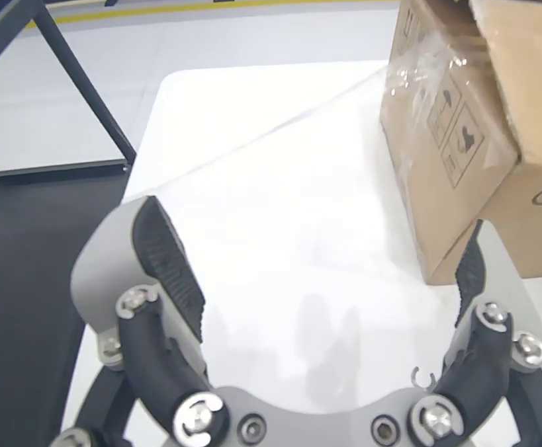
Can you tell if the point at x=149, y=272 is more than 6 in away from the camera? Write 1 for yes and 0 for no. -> 0
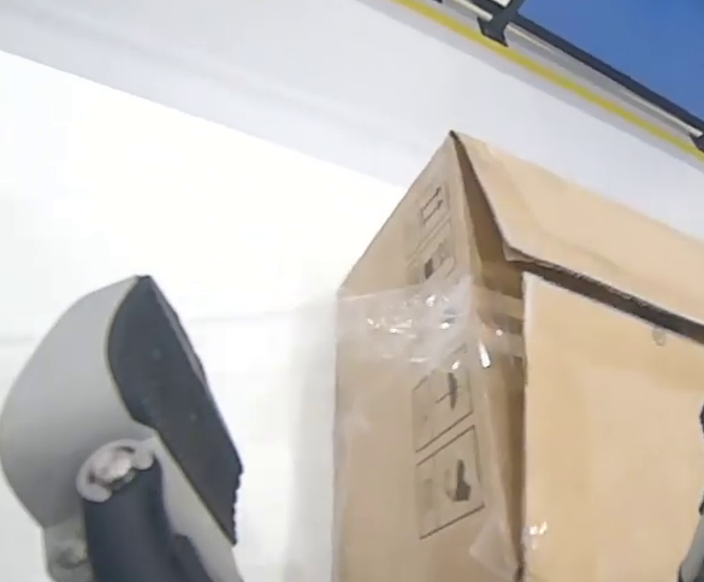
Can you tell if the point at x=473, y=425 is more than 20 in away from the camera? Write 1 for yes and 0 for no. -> 0
